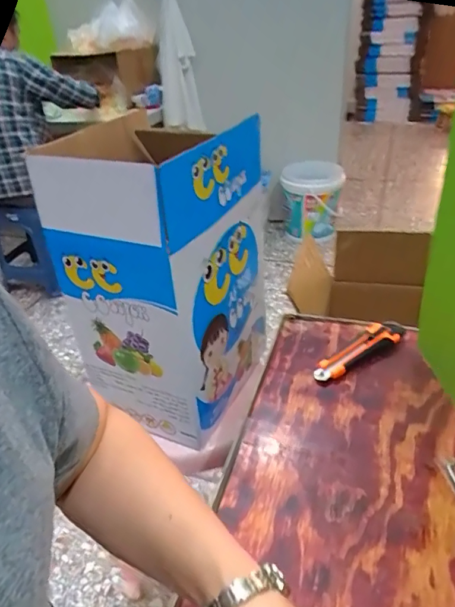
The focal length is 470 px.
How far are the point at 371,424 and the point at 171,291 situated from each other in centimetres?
30.0

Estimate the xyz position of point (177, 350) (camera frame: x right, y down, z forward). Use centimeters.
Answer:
(-7.3, 6.8, 67.7)

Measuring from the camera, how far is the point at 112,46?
2.38 metres

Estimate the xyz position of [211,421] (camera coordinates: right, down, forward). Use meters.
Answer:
(-0.028, 0.203, 0.805)

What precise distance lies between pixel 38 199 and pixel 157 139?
0.842ft

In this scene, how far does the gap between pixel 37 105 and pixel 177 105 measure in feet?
2.33

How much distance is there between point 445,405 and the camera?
557mm

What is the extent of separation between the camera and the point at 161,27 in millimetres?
2377

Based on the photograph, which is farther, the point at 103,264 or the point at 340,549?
the point at 103,264

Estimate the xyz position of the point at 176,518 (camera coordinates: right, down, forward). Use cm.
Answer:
(-3.3, 14.0, 30.4)

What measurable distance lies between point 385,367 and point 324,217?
65.87 inches

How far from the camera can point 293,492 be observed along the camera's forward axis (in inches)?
19.30

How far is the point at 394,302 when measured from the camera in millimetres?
970

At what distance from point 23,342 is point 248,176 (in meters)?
0.58

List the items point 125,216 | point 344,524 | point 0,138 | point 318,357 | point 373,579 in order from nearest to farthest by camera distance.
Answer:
1. point 373,579
2. point 344,524
3. point 125,216
4. point 318,357
5. point 0,138

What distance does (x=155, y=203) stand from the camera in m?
0.57

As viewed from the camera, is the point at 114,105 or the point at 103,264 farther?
the point at 114,105

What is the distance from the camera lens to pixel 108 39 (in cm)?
240.4

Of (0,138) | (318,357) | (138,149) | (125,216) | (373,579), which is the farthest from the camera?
(0,138)

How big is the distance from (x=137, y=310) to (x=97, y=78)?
2.17 m

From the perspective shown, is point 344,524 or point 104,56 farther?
point 104,56

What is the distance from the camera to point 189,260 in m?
0.66

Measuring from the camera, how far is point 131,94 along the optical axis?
93.06 inches
